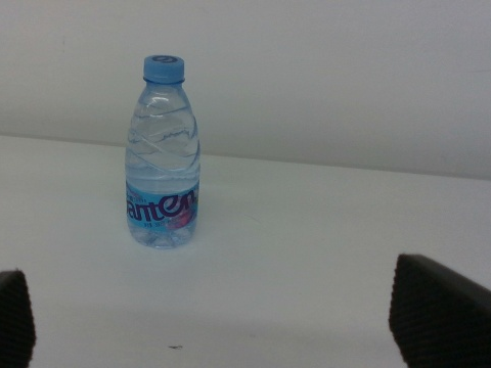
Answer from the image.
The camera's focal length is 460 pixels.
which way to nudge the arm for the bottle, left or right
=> Left.
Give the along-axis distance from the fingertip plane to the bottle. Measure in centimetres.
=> 24.4cm.
